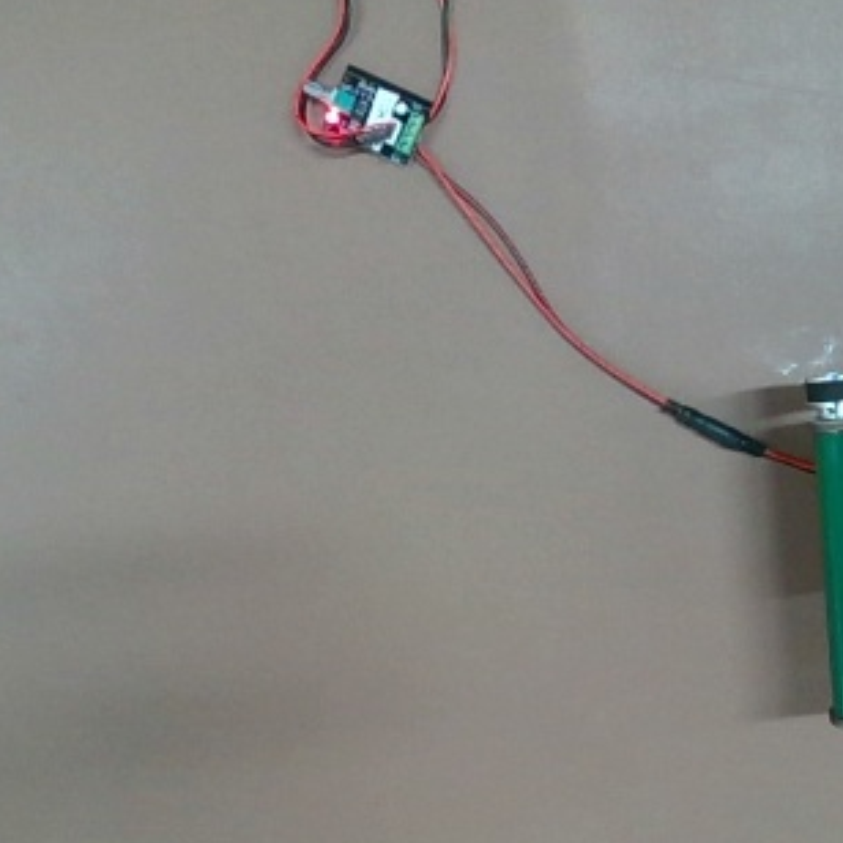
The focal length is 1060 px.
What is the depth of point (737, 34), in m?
0.55
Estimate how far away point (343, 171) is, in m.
0.56
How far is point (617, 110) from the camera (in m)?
0.55
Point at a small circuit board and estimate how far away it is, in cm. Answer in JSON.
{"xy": [365, 99], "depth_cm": 54.6}
